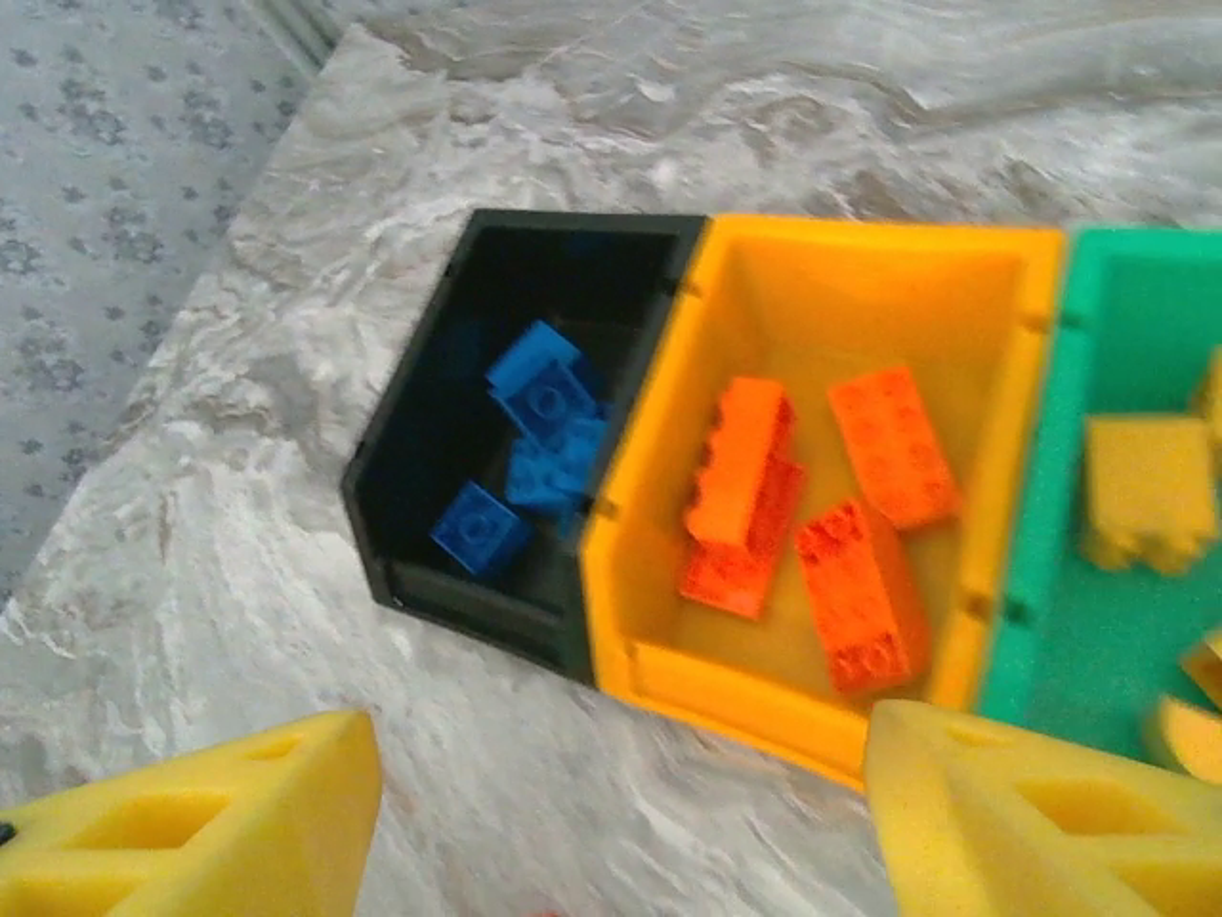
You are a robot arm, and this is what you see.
Q1. Find the distance between the orange-yellow bin and the camera. Measure in millimeters. A rough figure will do.
A1. around 296 mm

Q2. Find the distance between the green container and the camera. Measure in millimeters. A rough figure will do.
A2. around 245 mm

Q3. Find the distance between the blue brick at (x=482, y=533) and the camera. Measure in millimeters. A rough figure will do.
A3. around 338 mm

Q4. Find the distance between the orange brick at (x=902, y=469) and the camera. Measure in millimeters. A rough figure will do.
A4. around 274 mm

Q5. the orange brick at (x=902, y=469) broader than 20 mm
Return a boolean.
A5. true

Q6. Give your best guess for how wide the blue brick at (x=482, y=533) is. Measure in millimeters. A rough figure will do.
A6. around 39 mm

